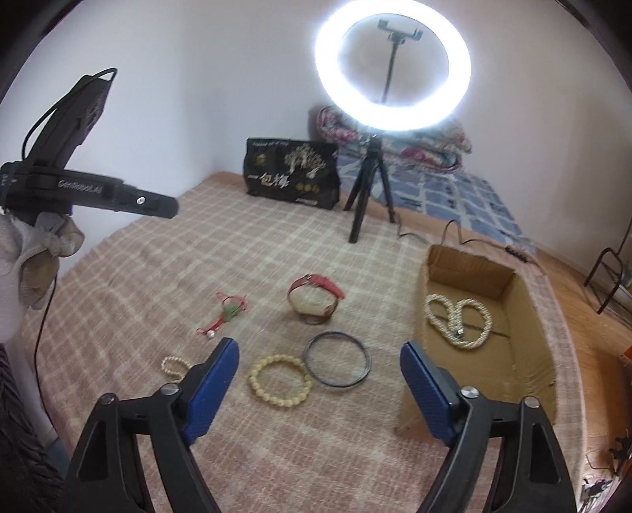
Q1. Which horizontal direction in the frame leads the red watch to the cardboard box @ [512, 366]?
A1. right

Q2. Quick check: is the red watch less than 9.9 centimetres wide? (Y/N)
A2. Y

